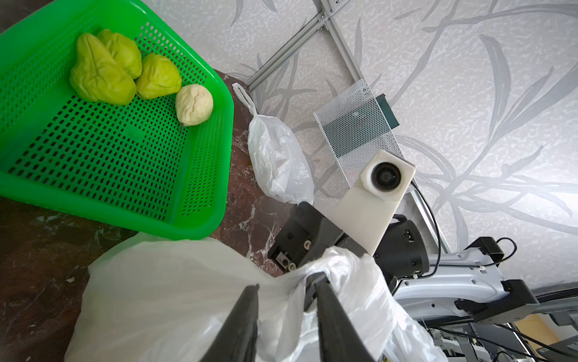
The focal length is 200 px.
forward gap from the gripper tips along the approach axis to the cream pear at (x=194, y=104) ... 384 mm.
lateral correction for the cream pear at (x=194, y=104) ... Left.
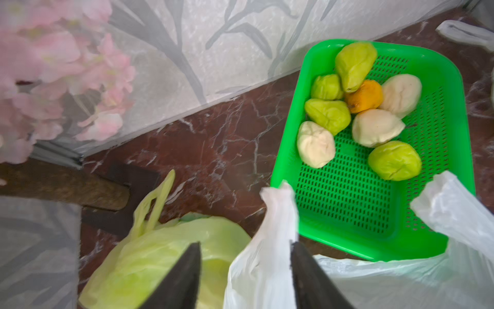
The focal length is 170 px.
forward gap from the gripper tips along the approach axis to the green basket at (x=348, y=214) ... 186 mm.
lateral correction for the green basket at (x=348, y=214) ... Right.
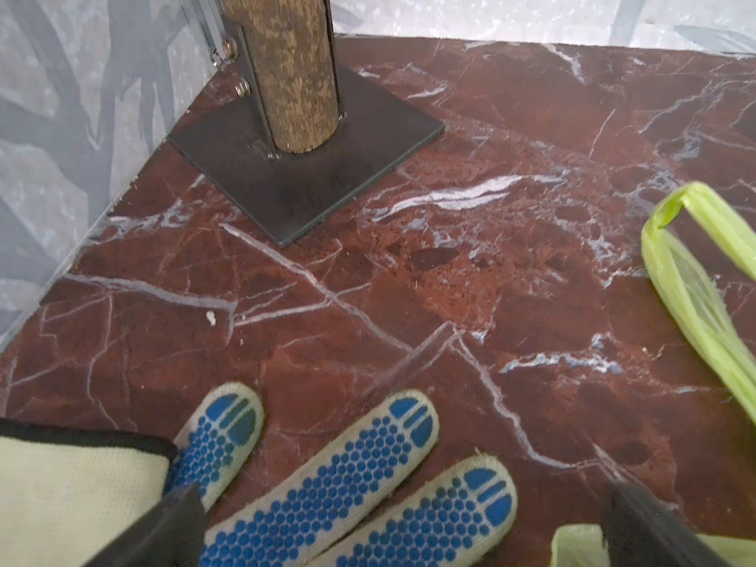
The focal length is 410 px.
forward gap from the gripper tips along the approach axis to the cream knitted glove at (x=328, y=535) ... 31 mm.
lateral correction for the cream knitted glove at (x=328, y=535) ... Left.
